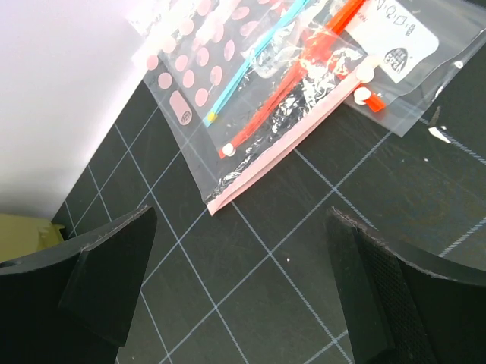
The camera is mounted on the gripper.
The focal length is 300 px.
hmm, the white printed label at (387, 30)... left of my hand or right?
Right.
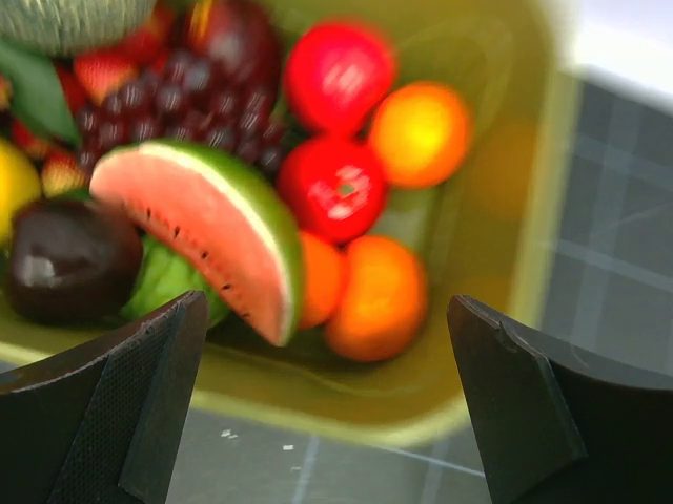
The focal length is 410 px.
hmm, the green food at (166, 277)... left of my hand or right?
Left.
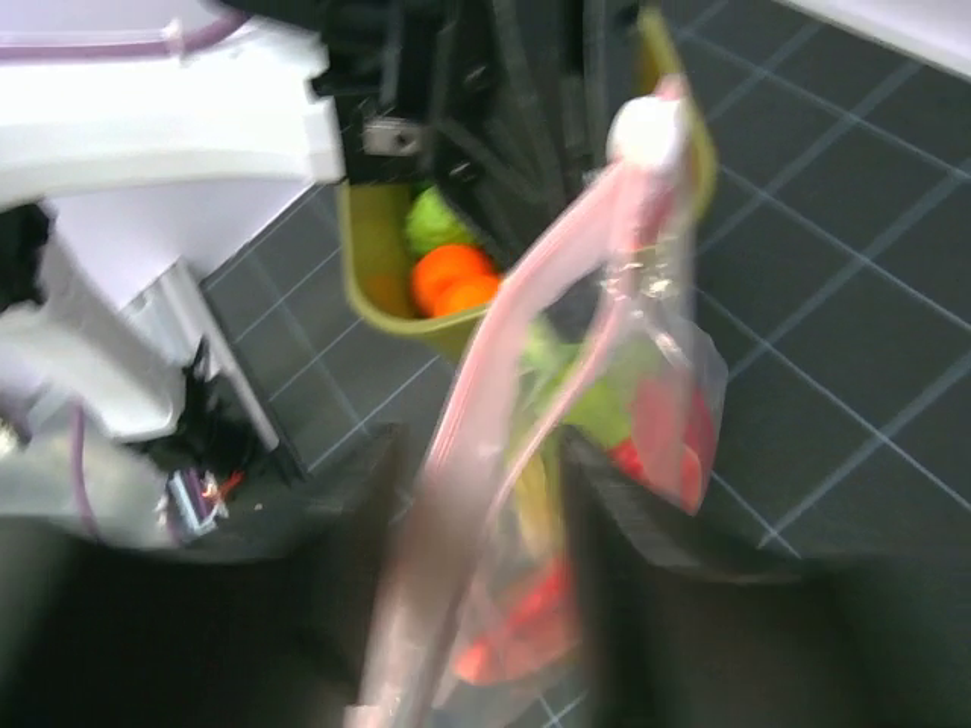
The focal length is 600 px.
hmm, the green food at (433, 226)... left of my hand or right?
Left.
